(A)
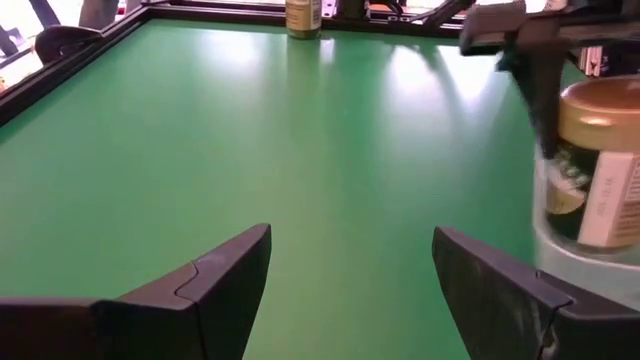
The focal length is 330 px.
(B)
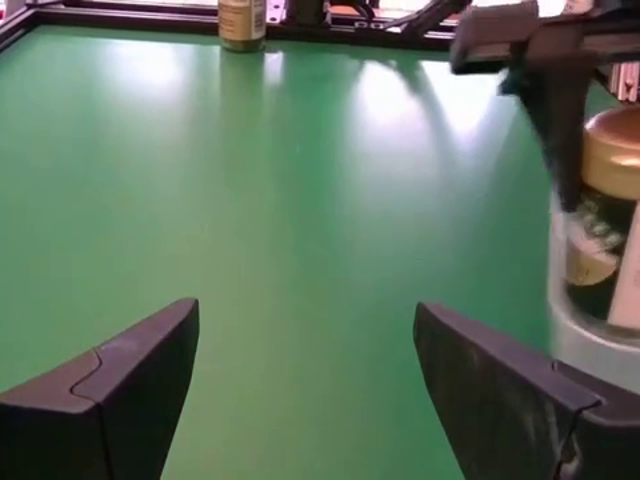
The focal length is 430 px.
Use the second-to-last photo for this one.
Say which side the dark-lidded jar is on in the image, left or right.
Right

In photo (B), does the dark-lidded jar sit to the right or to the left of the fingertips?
Right

